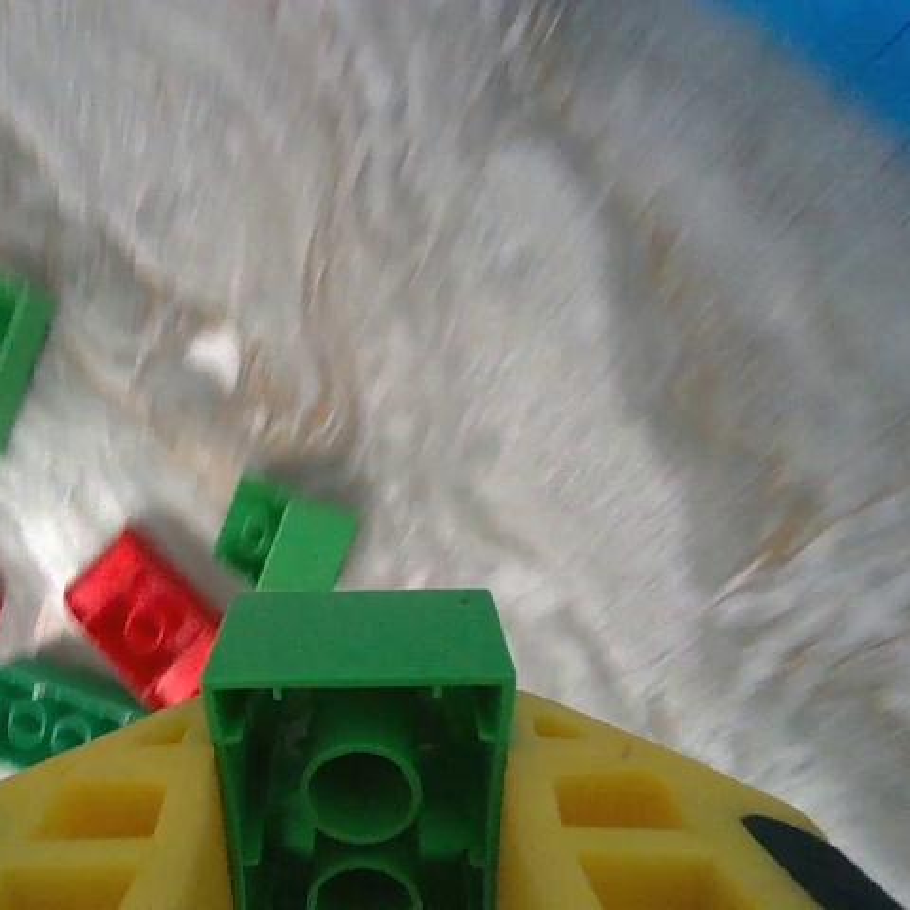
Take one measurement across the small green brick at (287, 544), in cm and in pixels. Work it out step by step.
Real span ~ 4.1 cm
Edges: (226, 521), (341, 564)
Span in the image = sqrt((341 - 226)**2 + (564 - 521)**2) = 123 px
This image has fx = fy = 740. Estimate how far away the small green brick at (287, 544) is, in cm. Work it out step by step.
Distance from the camera = focal length * real span / span in the image = 740 * 4.1 / 123 = 24.7 cm
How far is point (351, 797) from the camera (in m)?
0.087
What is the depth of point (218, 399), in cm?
26.1
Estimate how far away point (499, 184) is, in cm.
25.1
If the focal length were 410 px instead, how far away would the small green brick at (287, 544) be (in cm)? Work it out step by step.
Distance from the camera = focal length * real span / span in the image = 410 * 4.1 / 123 = 13.7 cm
